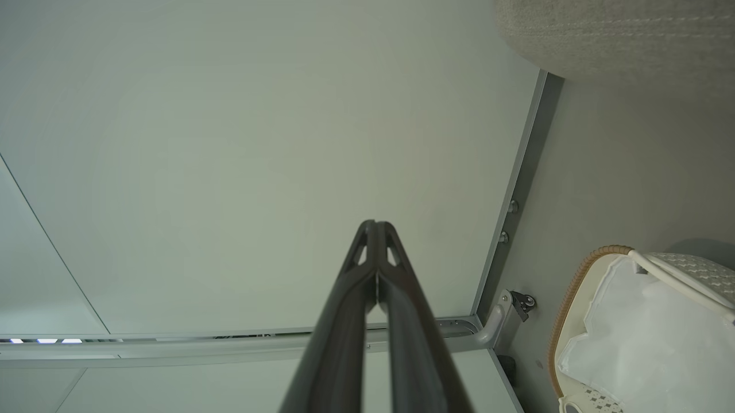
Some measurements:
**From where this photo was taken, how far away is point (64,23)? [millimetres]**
Estimated at 456 millimetres.

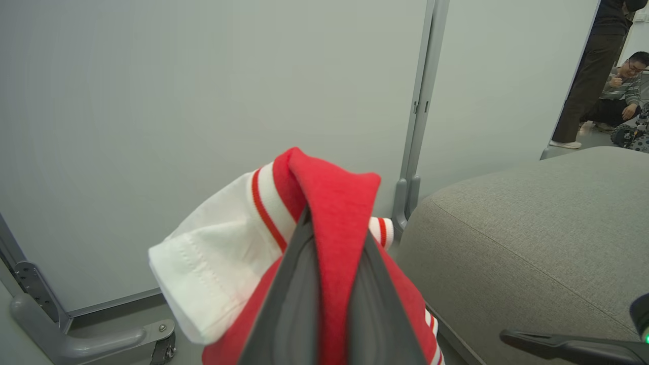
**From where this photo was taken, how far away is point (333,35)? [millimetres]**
Estimated at 555 millimetres.

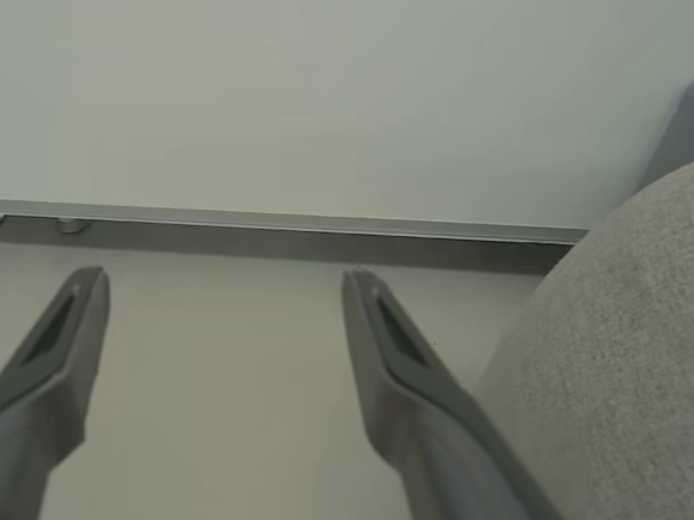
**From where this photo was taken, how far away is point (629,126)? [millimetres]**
Estimated at 509 millimetres.

